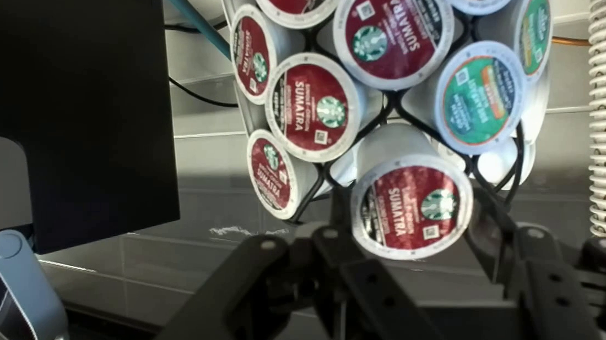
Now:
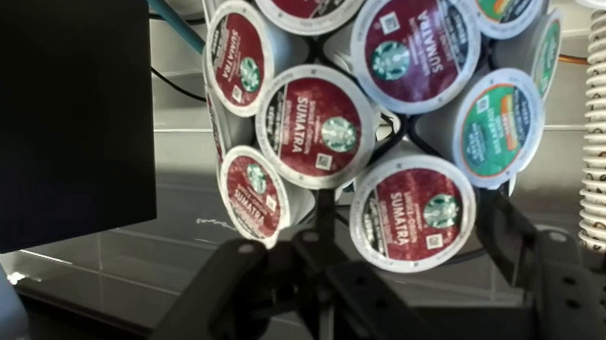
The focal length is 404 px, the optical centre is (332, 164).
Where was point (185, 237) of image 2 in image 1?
[205, 239]
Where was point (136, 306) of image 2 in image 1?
[161, 309]
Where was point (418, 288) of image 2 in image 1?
[436, 275]
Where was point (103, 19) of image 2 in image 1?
[122, 30]
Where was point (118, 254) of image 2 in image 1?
[141, 259]
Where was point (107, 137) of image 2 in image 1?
[131, 142]
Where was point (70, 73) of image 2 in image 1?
[95, 83]
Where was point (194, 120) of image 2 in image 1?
[209, 124]
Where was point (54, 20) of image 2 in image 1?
[79, 33]
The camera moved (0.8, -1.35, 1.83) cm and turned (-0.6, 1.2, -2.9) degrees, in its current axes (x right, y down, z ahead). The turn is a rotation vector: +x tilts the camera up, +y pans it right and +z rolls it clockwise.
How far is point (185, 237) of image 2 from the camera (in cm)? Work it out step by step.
Match in image 1: (205, 239)
Lens distortion: small
Without the rotation = (205, 239) rotated by (0.6, -1.2, 2.9) degrees = (192, 228)
Shift in y = 228 - 237 = -9 px, too small to triangulate
Estimated depth ≈ 76.5 cm
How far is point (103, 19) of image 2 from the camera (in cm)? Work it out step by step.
Match in image 1: (122, 30)
Lens distortion: small
Without the rotation = (122, 30) rotated by (0.6, -1.2, 2.9) degrees = (118, 13)
Shift in x = 118 - 103 = 15 px
Pixels from centre = 118 - 332 = -214 px
Depth = (focal length × move right - pixels from centre × move ahead) / shift = (404 × 0.8 - (-214) × 1.83) / 15 = (323.2 - (-391.62)) / 15 = 714.82 / 15 = 47.7 cm
